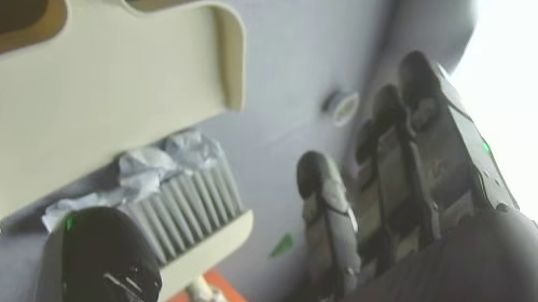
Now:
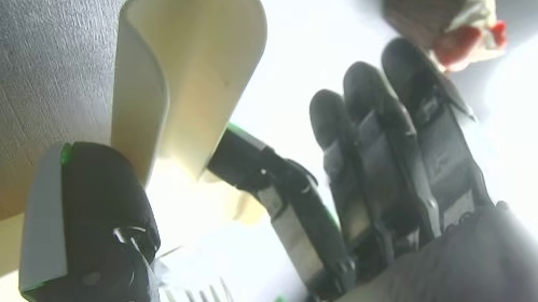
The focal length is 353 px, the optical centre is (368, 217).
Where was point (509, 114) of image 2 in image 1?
[485, 35]
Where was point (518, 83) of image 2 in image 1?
[490, 1]
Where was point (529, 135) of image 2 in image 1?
[505, 54]
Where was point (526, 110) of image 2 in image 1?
[500, 29]
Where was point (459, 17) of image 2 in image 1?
out of view
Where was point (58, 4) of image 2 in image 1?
out of view
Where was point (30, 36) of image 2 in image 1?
out of view
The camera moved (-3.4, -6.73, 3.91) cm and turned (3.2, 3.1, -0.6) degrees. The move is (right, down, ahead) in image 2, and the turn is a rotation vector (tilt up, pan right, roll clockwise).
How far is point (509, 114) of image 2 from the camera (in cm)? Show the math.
In image 1: (485, 35)
Lens distortion: small
Corrected for the turn = (485, 35) rotated by (-3.2, -3.1, 0.6) degrees = (463, 63)
Parallax in y = 63 - 114 = -51 px
Pixels from centre = 63 - 217 = -154 px
Depth = (focal length × move down - pixels from centre × move ahead) / parallax = (353 × (-6.73) - (-154) × 3.91) / (-51) = (-2375.69 - (-602.14)) / (-51) = -1773.55 / (-51) = 34.8 cm
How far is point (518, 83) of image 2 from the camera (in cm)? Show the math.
In image 1: (490, 1)
Lens distortion: small
Corrected for the turn = (490, 1) rotated by (-3.2, -3.1, 0.6) degrees = (468, 32)
Parallax in y = 32 - 83 = -51 px
Pixels from centre = 32 - 217 = -185 px
Depth = (focal length × move down - pixels from centre × move ahead) / parallax = (353 × (-6.73) - (-185) × 3.91) / (-51) = (-2375.69 - (-723.35)) / (-51) = -1652.34 / (-51) = 32.4 cm
